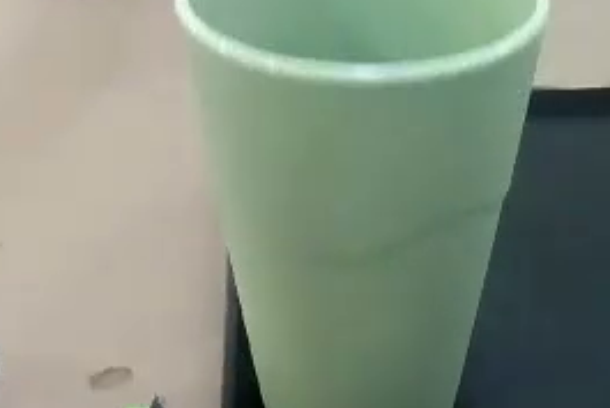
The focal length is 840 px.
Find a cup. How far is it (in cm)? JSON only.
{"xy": [385, 91], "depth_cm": 16.0}
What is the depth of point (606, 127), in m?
0.427
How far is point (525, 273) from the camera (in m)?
0.338
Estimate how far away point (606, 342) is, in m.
0.307
